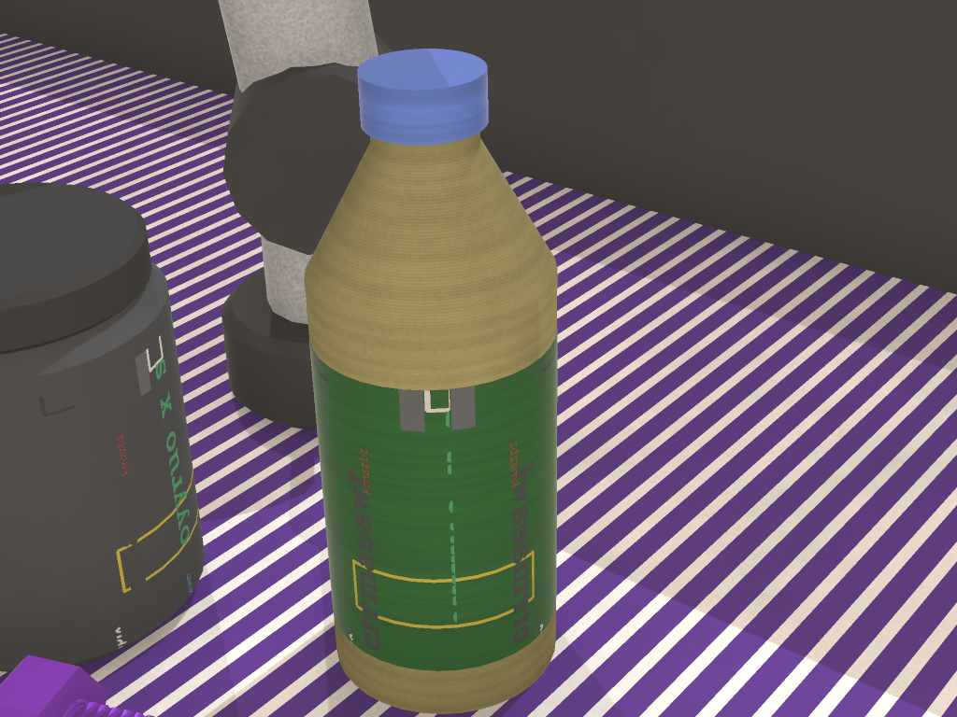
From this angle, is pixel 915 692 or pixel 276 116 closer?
pixel 915 692

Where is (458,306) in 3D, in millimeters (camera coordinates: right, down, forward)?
(-5, -12, 344)

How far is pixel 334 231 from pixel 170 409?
8.6cm

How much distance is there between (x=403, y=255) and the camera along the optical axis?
1.126 ft

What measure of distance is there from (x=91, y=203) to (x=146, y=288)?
33 millimetres

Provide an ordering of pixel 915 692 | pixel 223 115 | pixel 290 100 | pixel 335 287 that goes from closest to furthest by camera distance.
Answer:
1. pixel 335 287
2. pixel 915 692
3. pixel 290 100
4. pixel 223 115

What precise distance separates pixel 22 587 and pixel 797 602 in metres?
0.218

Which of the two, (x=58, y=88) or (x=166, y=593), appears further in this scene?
(x=58, y=88)

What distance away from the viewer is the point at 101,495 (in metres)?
0.394

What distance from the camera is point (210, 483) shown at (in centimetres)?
49.9

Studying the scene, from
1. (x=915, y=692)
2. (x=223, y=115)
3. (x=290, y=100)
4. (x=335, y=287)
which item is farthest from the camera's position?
(x=223, y=115)

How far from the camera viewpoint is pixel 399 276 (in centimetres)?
34.3

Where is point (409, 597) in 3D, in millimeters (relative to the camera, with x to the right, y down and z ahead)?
(-18, 61, 382)

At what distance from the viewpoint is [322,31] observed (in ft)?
1.550

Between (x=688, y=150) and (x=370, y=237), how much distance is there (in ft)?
1.145

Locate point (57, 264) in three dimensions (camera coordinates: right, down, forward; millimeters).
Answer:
(-107, -24, 380)

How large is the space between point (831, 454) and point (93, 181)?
401 millimetres

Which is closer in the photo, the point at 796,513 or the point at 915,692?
the point at 915,692

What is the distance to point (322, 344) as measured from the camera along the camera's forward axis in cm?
36.1

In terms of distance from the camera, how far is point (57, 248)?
0.388 metres

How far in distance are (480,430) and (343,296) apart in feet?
0.152

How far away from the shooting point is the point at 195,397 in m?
0.549

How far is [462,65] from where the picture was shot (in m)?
0.346
